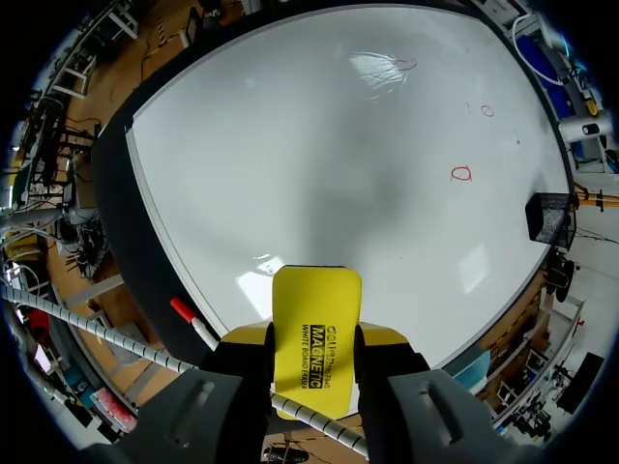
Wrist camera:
### What is the distance between the camera and the spot at column 204, row 183 (cm)?
approximately 19.4 centimeters

### Which is closest to the camera between the spot at column 403, row 323 and the spot at column 226, row 142?
the spot at column 226, row 142

### How far is the spot at column 446, row 359 from where the picture was taken (cm)?
approximately 23.3 centimeters

### What's the camera depth reading for the spot at column 387, row 108 (cm)?
approximately 18.7 centimeters

### Could you estimate how far the spot at column 324, row 162 is from the camera (cm)?
approximately 19.4 centimeters

### Please verify whether the lens is less than 9 centimeters from the spot at column 379, row 232. Reply YES or NO.
NO

